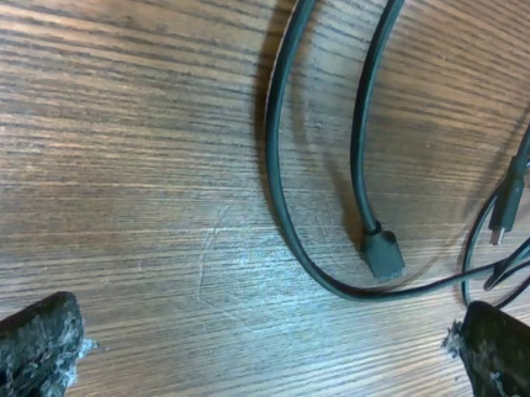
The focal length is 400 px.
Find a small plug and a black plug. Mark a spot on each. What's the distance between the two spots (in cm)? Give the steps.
Small plug: at (513, 185), depth ≈ 18.1 cm
Black plug: at (381, 250), depth ≈ 15.8 cm
Difference across the image ≈ 7.1 cm
Depth difference = 18.1 - 15.8 = 2.3 cm
Total distance = √(difference across the image² + depth difference²) = √(7.1² + 2.3²) = 7.5 cm
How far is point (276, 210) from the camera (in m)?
0.135
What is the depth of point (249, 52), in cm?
10.8
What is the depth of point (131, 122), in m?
0.101
